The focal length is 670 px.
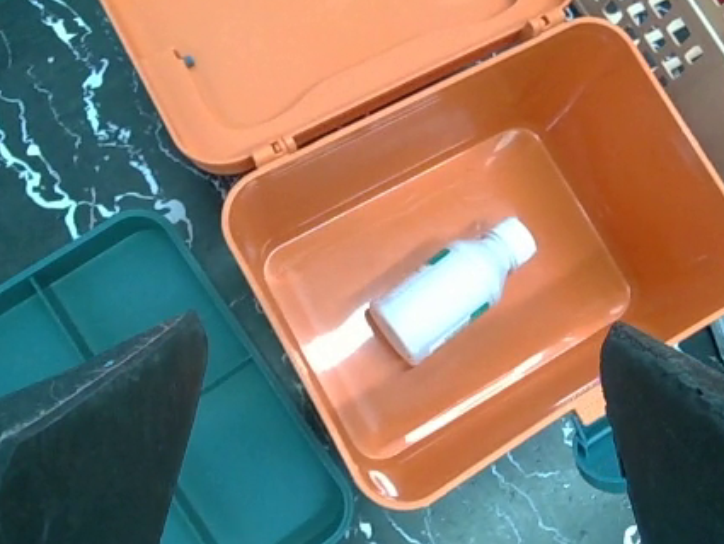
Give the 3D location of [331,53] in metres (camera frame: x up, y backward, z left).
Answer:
(0.112, -0.342, 0.016)

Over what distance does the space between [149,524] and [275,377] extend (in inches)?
9.91

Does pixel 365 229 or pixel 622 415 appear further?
pixel 365 229

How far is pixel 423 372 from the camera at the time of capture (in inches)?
15.86

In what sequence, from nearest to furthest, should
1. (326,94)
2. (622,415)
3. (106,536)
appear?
(106,536), (622,415), (326,94)

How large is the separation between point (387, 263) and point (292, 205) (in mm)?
82

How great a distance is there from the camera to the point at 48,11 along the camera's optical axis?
1.405 ft

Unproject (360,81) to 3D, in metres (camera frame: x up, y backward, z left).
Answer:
(0.092, -0.321, 0.001)

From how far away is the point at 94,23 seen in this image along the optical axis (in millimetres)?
430

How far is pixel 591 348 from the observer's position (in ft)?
1.324

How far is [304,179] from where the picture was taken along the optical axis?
0.330 meters

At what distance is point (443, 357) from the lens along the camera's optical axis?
1.330 ft

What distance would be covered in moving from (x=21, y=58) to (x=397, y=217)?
254mm

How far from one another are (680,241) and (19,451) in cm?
34.3

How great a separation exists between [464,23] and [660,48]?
0.146 metres

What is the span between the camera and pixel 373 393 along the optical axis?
399 mm

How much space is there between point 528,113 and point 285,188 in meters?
0.180

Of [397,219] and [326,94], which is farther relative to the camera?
[397,219]

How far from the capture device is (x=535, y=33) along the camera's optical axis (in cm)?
31.0

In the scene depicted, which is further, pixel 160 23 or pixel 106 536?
pixel 160 23

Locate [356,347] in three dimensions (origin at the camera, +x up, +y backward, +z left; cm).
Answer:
(-4.4, -40.3, 0.3)

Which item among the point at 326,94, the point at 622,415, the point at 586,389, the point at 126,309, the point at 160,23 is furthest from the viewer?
the point at 126,309

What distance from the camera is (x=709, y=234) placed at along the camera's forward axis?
0.326 meters
